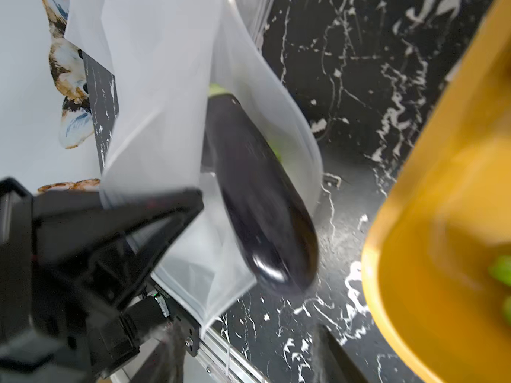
vertical distance from gripper axis to the long dark purple eggplant (end-effector frame)?
(A) up 3 centimetres
(B) down 3 centimetres
(A)
How far is the yellow tray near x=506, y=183 from the end effector fingertips?
(A) 21 centimetres
(B) 15 centimetres
(B)
camera to the long dark purple eggplant distance pls
(A) 3 centimetres
(B) 1 centimetre
(C) 5 centimetres
(D) 10 centimetres
(D)
